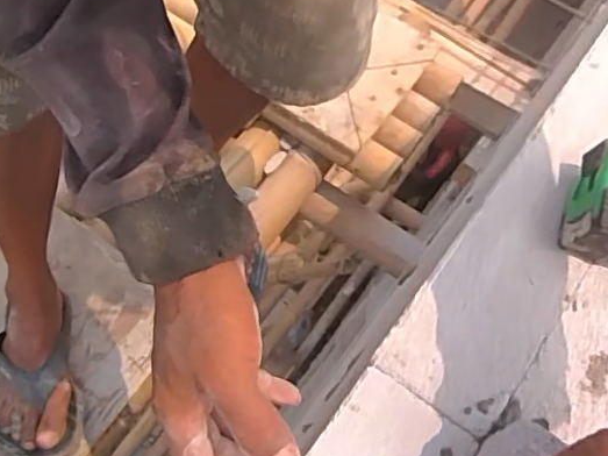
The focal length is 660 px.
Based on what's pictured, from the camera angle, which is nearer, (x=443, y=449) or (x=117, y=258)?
(x=443, y=449)

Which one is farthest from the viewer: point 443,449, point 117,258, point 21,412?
point 117,258

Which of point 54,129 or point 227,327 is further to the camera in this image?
point 54,129

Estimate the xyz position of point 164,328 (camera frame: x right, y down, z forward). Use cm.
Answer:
(-6.9, 4.9, 31.4)

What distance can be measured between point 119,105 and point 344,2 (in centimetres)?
29.9

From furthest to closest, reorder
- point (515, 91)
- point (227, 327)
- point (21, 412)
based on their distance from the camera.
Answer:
point (515, 91) > point (21, 412) > point (227, 327)

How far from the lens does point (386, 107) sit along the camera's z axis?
1.004 metres

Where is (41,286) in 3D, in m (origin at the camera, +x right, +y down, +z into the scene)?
(-0.302, 0.067, 0.719)

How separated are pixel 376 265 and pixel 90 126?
2.579ft

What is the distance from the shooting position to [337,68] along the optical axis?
0.602 meters

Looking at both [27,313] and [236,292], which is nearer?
[236,292]

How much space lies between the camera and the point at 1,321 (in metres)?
0.821

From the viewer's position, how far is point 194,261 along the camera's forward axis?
306mm

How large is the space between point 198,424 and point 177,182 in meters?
0.123

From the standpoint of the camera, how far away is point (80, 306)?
84.7cm

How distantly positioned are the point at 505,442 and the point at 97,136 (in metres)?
0.251

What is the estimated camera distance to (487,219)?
1.451 feet

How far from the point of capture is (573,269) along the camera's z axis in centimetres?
44.3

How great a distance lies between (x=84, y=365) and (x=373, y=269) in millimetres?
460

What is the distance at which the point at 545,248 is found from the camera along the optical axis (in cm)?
44.6

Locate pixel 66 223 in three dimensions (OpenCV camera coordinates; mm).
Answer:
(-347, -6, 925)

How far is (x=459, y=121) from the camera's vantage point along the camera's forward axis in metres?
1.336

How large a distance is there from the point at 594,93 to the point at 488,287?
0.180 meters
